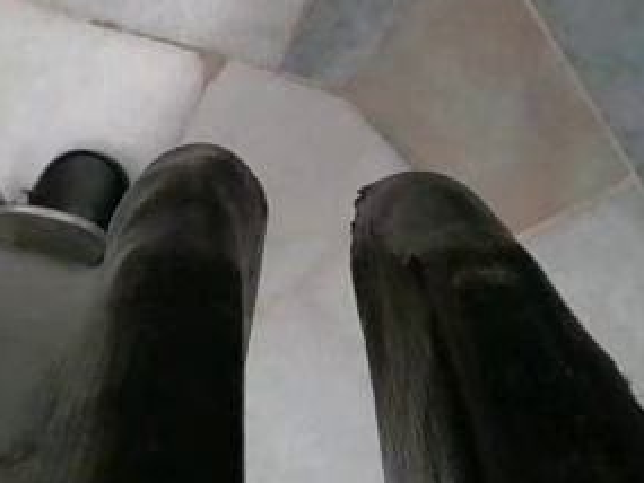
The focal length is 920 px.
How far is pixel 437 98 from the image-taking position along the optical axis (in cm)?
65.5

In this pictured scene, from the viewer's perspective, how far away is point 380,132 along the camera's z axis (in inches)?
25.68

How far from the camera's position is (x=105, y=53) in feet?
2.011

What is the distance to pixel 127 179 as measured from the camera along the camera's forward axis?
62.5cm

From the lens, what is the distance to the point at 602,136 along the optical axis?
679mm

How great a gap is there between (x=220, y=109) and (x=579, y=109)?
0.261 m

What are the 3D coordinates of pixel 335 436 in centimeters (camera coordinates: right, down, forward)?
(0.7, 14.1, 68.4)

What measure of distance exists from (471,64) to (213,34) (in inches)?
7.31

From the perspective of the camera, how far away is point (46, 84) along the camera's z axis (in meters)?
0.610

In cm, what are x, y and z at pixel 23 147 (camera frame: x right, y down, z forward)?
(-20.8, -6.5, 61.4)

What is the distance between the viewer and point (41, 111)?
24.10 inches

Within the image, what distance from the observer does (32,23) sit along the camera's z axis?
0.602 meters

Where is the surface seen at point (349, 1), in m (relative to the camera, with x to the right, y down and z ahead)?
(0.018, -0.170, 0.634)

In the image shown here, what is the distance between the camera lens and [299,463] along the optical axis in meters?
0.684
